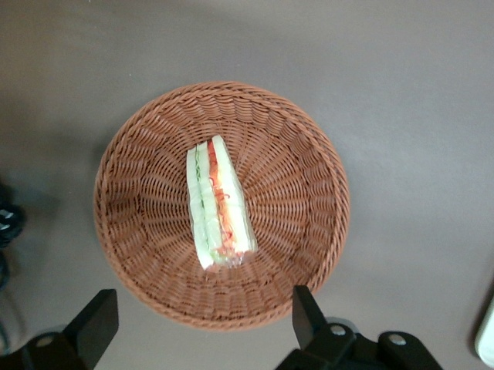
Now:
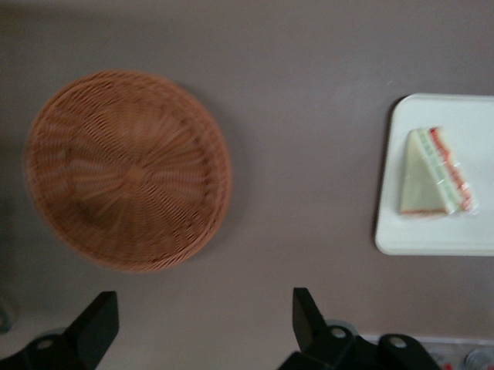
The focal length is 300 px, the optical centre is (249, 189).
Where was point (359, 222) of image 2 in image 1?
[462, 318]
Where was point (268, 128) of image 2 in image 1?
[388, 188]
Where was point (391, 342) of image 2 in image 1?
on the gripper
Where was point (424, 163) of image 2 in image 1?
out of view
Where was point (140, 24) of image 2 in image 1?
[277, 37]
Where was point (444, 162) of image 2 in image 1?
out of view
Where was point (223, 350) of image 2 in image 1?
out of view
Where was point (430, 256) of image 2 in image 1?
out of view
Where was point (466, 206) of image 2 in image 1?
out of view
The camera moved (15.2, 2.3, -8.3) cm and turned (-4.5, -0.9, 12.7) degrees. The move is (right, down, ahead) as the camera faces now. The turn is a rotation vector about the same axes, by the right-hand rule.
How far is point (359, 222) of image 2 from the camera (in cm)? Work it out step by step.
Match in image 1: (462, 318)
Lens distortion: small
With the camera's turn undone = (462, 318) rotated by (4.5, 0.9, -12.7) degrees = (484, 243)
Shift in x = 484 - 359 = 125 px
Pixels from centre = 484 - 249 = 235 px
Depth = (focal length · move right - pixels from centre · move ahead) / shift = (300 · 15.2 - 235 · (-8.3)) / 125 = (4560 - (-1950.5)) / 125 = 6510.5 / 125 = 52.1 cm
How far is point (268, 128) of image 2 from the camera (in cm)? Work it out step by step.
Match in image 1: (388, 188)
Lens distortion: small
With the camera's turn undone = (388, 188) rotated by (4.5, 0.9, -12.7) degrees = (388, 133)
Shift in x = 388 - 268 = 120 px
Pixels from centre = 388 - 249 = 139 px
Depth = (focal length · move right - pixels from centre · move ahead) / shift = (300 · 15.2 - 139 · (-8.3)) / 120 = (4560 - (-1153.7)) / 120 = 5713.7 / 120 = 47.6 cm
